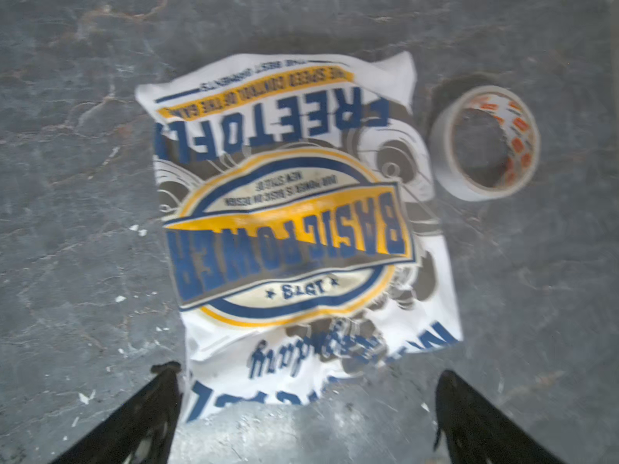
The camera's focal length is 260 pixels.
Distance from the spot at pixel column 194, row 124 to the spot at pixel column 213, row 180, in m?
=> 0.041
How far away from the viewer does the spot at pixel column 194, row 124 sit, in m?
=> 0.187
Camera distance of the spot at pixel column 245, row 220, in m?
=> 0.180
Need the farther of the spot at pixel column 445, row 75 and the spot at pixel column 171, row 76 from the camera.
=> spot at pixel column 445, row 75
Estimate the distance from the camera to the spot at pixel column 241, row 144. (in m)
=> 0.185
